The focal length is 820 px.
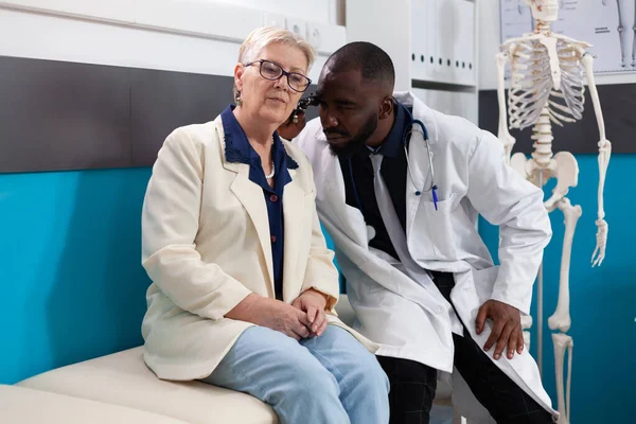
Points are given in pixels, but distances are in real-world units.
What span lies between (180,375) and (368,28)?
180 cm

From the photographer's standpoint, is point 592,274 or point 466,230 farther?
point 592,274

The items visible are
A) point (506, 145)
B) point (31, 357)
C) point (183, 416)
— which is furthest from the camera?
point (506, 145)

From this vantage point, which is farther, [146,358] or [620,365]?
[620,365]

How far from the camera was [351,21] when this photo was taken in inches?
124

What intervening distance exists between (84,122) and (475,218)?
119 centimetres

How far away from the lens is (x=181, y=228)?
1854mm

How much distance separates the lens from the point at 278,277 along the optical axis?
2025 mm

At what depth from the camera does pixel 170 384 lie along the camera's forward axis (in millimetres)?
1799

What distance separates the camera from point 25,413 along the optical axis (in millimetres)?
1560

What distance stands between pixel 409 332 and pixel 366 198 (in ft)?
1.34

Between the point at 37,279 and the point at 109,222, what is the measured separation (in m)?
0.26

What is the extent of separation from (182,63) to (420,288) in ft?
3.12

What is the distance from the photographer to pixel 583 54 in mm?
3051

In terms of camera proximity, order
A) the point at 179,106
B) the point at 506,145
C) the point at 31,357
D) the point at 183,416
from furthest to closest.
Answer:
the point at 506,145, the point at 179,106, the point at 31,357, the point at 183,416

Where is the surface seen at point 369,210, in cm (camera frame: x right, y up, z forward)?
(15, 0, 235)

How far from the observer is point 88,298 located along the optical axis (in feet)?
6.82

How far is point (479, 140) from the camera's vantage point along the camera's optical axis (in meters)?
2.35

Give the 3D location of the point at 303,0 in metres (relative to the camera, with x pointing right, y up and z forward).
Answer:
(-0.05, 0.76, 2.95)

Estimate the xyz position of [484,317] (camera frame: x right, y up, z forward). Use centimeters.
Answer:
(46, -29, 226)

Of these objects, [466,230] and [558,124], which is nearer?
[466,230]

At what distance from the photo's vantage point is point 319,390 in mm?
1693

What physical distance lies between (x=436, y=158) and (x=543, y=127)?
94cm
